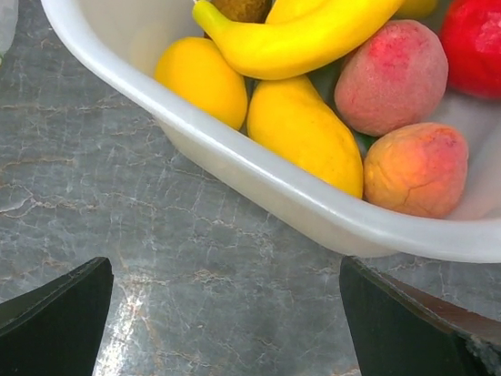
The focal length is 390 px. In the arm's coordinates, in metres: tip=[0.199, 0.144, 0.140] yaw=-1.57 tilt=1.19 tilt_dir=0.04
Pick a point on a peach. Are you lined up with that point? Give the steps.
Peach: at (416, 168)
Spot straight below the gripper: (245, 300)
Error right in the image ≈ 0.103 m
Error up in the image ≈ 0.067 m
Image right, in the arm's axes = (cos(yaw), sin(yaw)) = (cos(-1.57), sin(-1.57)) = (0.001, -1.000)
Image up, in the arm's axes = (-sin(yaw), cos(yaw)) = (1.000, 0.001)
Move = error right × image right + error up × image up = 0.103 × (0.001, -1.000) + 0.067 × (1.000, 0.001) = (0.067, -0.103) m
New position = tip + move = (0.199, 0.144) + (0.067, -0.103) = (0.266, 0.041) m
Distance to move = √(0.067² + (-0.103)²) = 0.123 m
Lined up (within 0.02 m)? 0.123 ≥ 0.02, so no
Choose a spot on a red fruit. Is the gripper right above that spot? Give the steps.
Red fruit: at (500, 41)
Spot straight below the gripper: (245, 300)
Error right in the image ≈ 0.163 m
Error up in the image ≈ 0.147 m
Image right, in the arm's axes = (cos(yaw), sin(yaw)) = (cos(-1.57), sin(-1.57)) = (0.001, -1.000)
Image up, in the arm's axes = (-sin(yaw), cos(yaw)) = (1.000, 0.001)
Move = error right × image right + error up × image up = 0.163 × (0.001, -1.000) + 0.147 × (1.000, 0.001) = (0.147, -0.163) m
New position = tip + move = (0.199, 0.144) + (0.147, -0.163) = (0.346, -0.019) m
Distance to move = √(0.147² + (-0.163)²) = 0.219 m
Lined up (within 0.02 m)? 0.219 ≥ 0.02, so no
